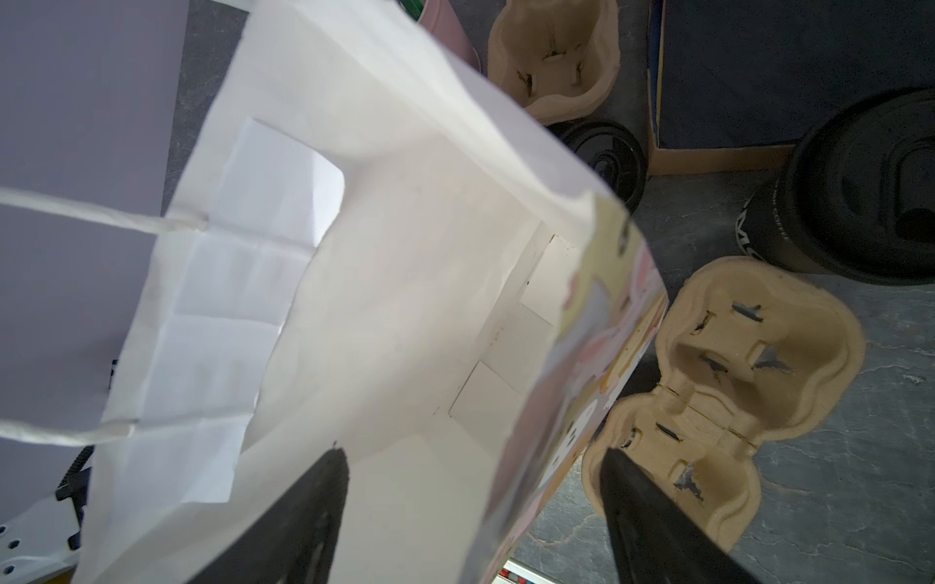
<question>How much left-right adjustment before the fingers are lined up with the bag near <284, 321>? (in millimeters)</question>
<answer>About 75 millimeters to the left.</answer>
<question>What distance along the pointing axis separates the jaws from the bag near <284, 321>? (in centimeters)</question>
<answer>Roughly 4.8 centimeters ahead of the tips.</answer>
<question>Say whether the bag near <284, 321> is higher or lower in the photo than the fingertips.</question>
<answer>The bag near <284, 321> is higher in the photo.</answer>
